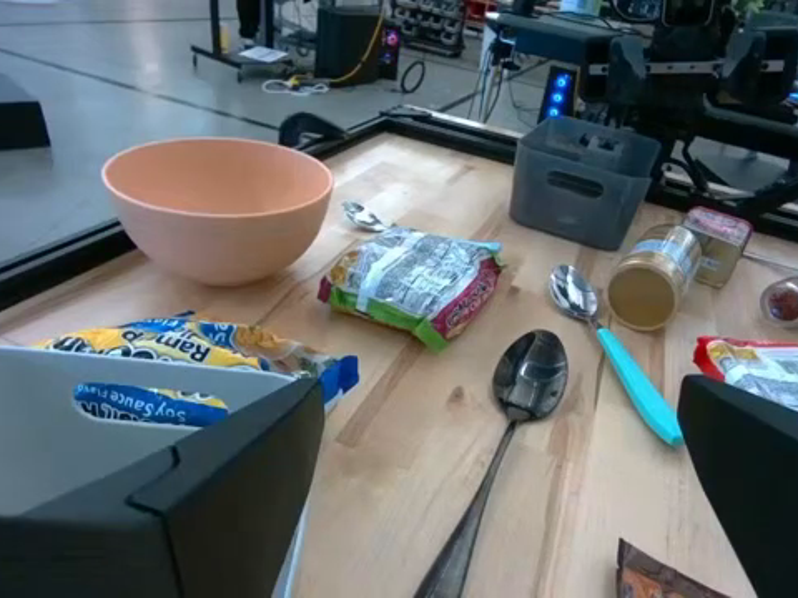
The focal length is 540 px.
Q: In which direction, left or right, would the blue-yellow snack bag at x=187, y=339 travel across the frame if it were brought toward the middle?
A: right
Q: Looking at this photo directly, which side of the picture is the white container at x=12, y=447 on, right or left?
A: left
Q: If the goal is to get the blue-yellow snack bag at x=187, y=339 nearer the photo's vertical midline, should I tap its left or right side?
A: left
